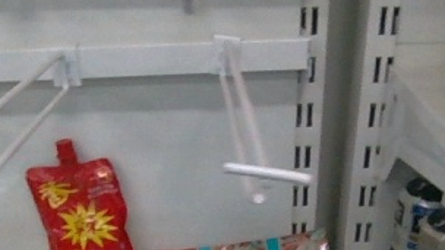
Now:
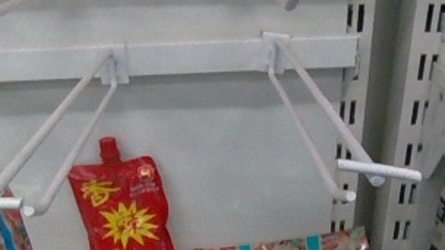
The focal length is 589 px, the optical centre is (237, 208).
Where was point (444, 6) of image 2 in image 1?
[397, 9]
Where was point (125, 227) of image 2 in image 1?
[83, 228]
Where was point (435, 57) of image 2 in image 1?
[390, 60]
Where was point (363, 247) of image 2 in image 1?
[323, 249]
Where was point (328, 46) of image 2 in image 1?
[280, 48]
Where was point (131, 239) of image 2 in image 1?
[89, 240]
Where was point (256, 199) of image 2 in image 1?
[216, 201]
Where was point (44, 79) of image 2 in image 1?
out of view
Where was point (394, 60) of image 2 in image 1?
[351, 63]
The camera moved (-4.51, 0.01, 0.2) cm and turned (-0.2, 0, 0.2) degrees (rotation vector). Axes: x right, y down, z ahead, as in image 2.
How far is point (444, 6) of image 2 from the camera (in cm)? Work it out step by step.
In image 1: (397, 9)
Lens distortion: small
Without the rotation = (397, 9) rotated by (0.2, 0, -0.2) degrees = (396, 6)
Disparity in x = 396 - 444 = -48 px
Pixels from centre = 396 - 237 = 159 px
Depth = (focal length * move right - pixels from centre * move ahead) / disparity = (589 * (-4.51) - 159 * 0.2) / (-48) = (-2656.39 - 31.8) / (-48) = -2688.19 / (-48) = 56.0 cm
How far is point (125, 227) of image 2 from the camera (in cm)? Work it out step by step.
In image 1: (83, 228)
Lens distortion: small
Without the rotation = (83, 228) rotated by (0.2, 0, -0.2) degrees = (83, 226)
Disparity in x = 83 - 125 = -42 px
Pixels from centre = 83 - 237 = -154 px
Depth = (focal length * move right - pixels from centre * move ahead) / disparity = (589 * (-4.51) - (-154) * 0.2) / (-42) = (-2656.39 - (-30.8)) / (-42) = -2625.59 / (-42) = 62.5 cm
